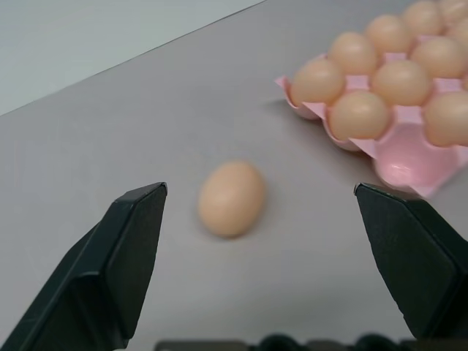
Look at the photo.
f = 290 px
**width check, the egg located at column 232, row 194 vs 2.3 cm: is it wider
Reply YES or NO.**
YES.

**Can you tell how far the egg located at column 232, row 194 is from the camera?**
Approx. 15.8 cm.

